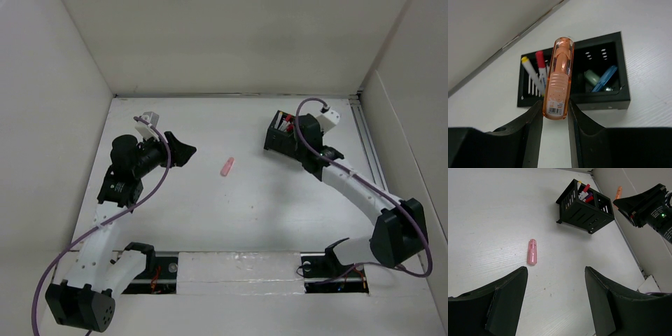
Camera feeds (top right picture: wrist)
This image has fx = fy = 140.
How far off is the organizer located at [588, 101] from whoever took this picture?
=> about 0.199 meters
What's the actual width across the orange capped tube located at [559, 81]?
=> about 0.024 meters
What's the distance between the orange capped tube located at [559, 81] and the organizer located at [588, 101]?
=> about 0.078 meters
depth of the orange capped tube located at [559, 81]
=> about 0.139 meters
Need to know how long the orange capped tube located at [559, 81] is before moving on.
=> about 0.085 meters
